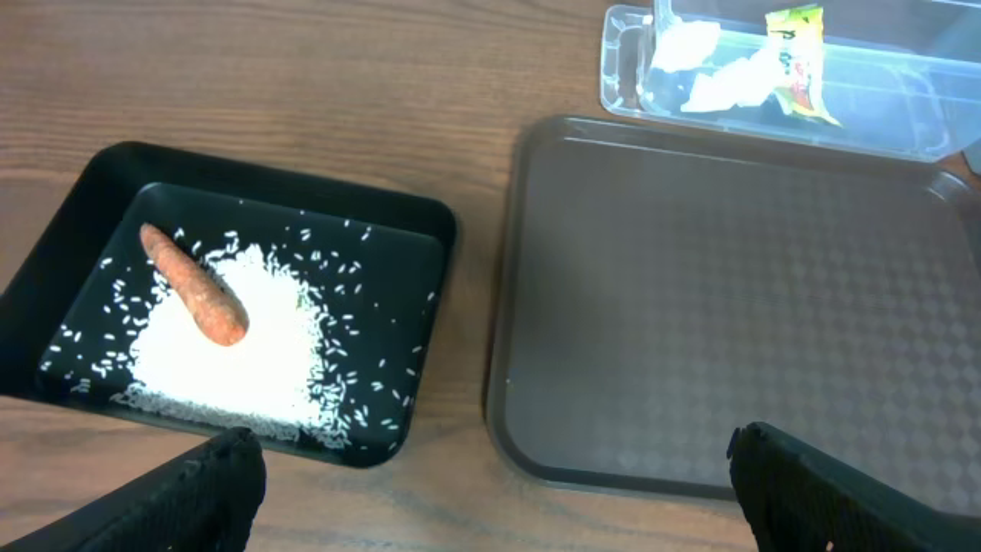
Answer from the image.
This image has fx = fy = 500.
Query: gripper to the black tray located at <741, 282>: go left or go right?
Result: right
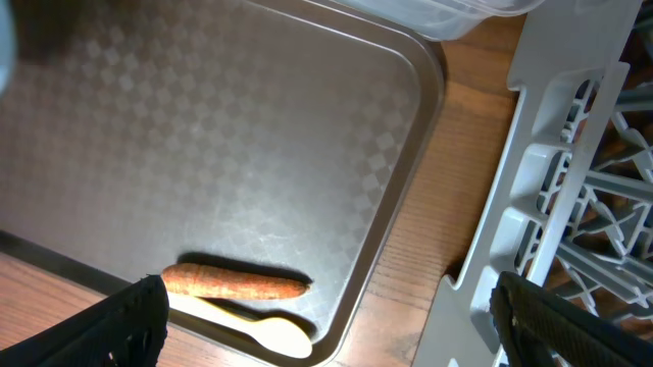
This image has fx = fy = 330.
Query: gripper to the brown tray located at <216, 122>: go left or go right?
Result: left
